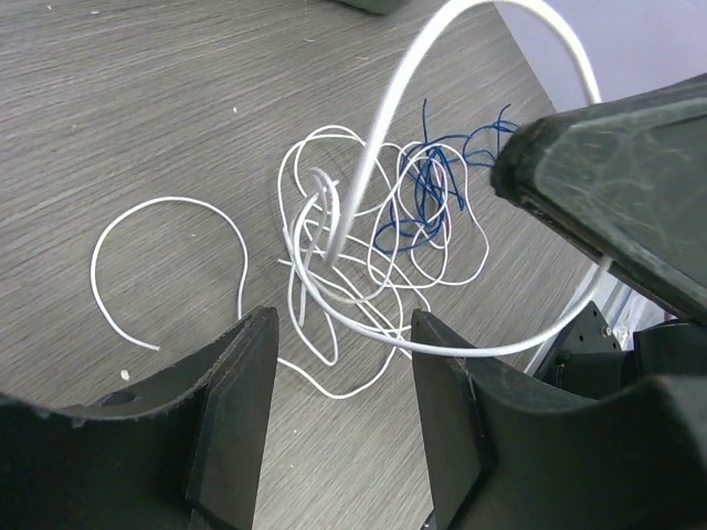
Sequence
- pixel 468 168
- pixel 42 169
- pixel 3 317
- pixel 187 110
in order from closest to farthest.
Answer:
pixel 3 317 → pixel 42 169 → pixel 187 110 → pixel 468 168

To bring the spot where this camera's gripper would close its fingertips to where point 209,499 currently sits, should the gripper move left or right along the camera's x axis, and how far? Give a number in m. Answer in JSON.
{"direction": "left", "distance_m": 0.023}

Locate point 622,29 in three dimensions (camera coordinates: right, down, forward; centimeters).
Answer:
(28.5, -25.4, 45.7)

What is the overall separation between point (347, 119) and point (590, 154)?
0.277 metres

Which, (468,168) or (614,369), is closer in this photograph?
(614,369)

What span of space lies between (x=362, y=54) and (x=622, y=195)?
32.5 cm

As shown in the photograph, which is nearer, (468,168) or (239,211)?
(239,211)

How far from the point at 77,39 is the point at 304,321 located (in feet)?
0.670

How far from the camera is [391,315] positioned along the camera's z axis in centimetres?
30.5

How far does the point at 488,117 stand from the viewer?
427mm

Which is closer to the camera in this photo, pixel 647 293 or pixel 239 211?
pixel 647 293

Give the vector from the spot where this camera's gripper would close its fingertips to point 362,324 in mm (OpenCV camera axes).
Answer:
(9, 19, 138)

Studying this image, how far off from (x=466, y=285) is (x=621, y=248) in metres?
0.276

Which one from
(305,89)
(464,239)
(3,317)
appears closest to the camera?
(3,317)

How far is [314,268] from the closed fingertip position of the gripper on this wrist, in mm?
135

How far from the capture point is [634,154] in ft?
0.240

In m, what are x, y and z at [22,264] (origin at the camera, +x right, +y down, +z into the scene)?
(-0.155, -0.001, 0.200)

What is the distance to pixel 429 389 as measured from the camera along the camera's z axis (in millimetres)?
117

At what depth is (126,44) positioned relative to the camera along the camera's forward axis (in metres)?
0.252

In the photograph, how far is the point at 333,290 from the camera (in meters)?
0.285

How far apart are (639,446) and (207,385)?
0.223 feet

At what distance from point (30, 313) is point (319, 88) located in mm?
233

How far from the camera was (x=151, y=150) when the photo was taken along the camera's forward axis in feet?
0.803

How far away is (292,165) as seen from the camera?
29.2cm

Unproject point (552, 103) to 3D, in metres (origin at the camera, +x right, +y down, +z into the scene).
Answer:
(0.237, -0.196, 0.515)

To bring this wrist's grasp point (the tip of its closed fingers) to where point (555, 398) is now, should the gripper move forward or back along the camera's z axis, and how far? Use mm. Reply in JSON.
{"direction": "back", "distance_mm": 76}

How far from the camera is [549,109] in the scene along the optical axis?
49.8cm
